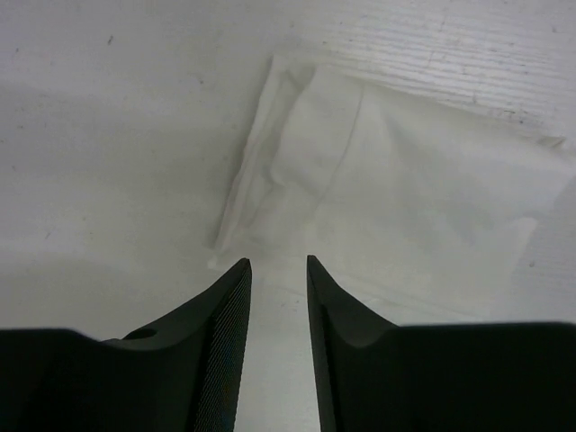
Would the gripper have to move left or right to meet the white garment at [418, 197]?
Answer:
The lateral correction needed for the white garment is to the right.
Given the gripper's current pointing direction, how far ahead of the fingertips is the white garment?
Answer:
The axial distance from the jaws to the white garment is 2.5 inches.
